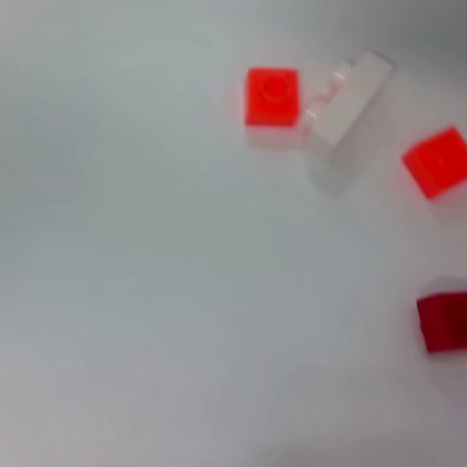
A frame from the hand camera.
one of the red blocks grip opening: 16 millimeters
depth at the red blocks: 234 millimeters
